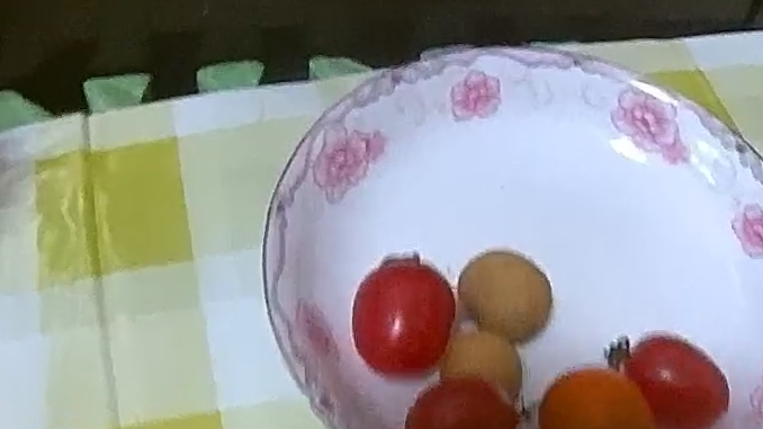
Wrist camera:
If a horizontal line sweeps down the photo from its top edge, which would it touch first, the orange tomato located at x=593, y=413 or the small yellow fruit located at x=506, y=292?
The small yellow fruit

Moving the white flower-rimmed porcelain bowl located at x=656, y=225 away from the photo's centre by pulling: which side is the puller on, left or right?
Right

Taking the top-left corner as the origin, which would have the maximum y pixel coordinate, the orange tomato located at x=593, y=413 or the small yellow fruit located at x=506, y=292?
The orange tomato

